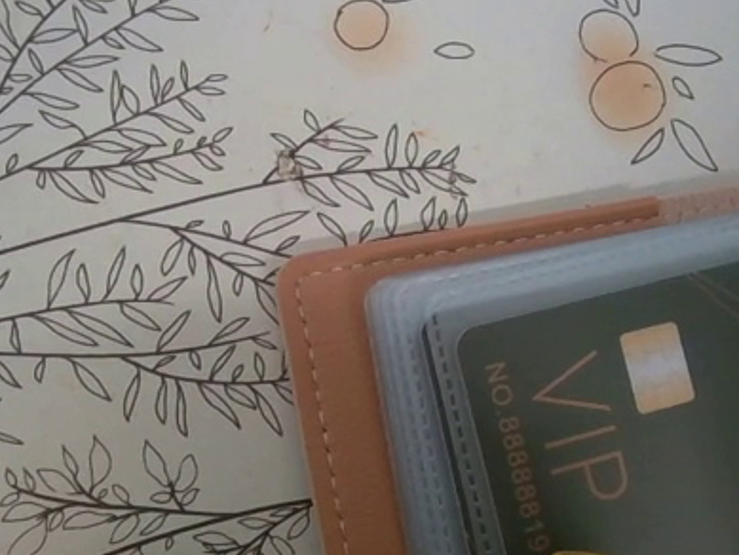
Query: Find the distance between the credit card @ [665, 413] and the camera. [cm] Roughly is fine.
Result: Around 10 centimetres.
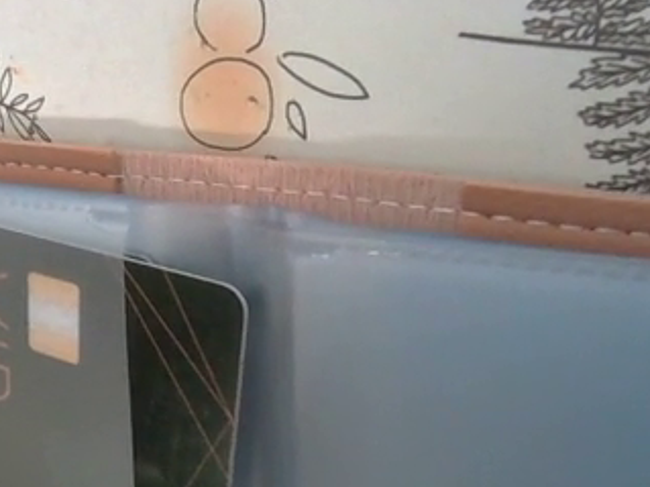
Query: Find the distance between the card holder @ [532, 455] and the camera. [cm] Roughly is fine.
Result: Around 9 centimetres.
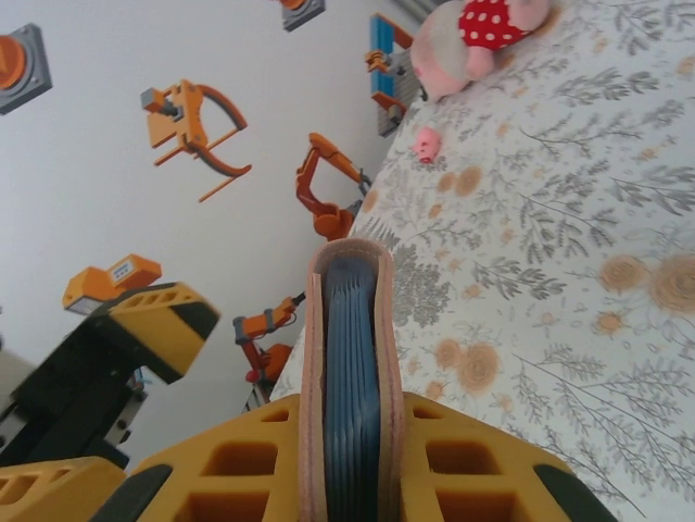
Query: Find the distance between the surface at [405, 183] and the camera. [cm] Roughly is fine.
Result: Around 62 centimetres.
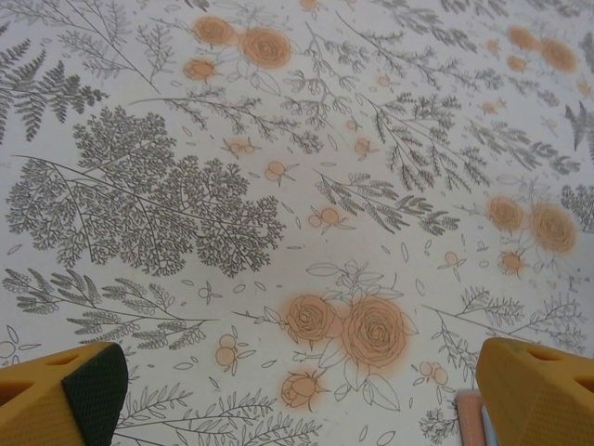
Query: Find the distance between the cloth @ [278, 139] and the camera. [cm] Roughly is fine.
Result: Around 25 centimetres.
